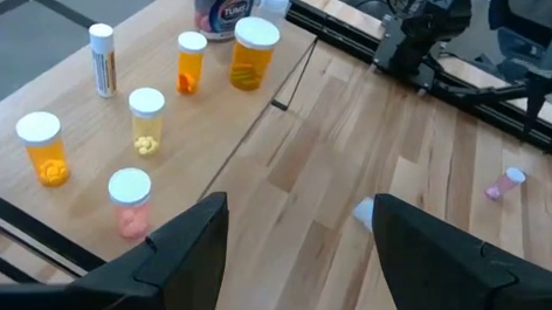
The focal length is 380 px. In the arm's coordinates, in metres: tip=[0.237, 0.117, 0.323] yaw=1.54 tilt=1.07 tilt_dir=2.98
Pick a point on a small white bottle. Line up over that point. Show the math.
Small white bottle: pixel (101, 31)
Spot straight below the gripper: below the image
Gap right in the image ≈ -0.132 m
Gap up in the image ≈ 0.224 m
Image right, in the arm's axes = (cos(yaw), sin(yaw)) = (cos(1.54), sin(1.54)) = (0.031, 1.000)
Image up, in the arm's axes = (-sin(yaw), cos(yaw)) = (-1.000, 0.031)
Move = gap right × image right + gap up × image up = -0.132 × (0.031, 1.000) + 0.224 × (-1.000, 0.031) = (-0.228, -0.125) m
Goal = tip + move = (0.237, 0.117) + (-0.228, -0.125) = (0.009, -0.008) m
Distance to move = √((-0.228)² + (-0.125)²) = 0.260 m
Lined up before the move (within 0.02 m)? 0.260 ≥ 0.02, so no
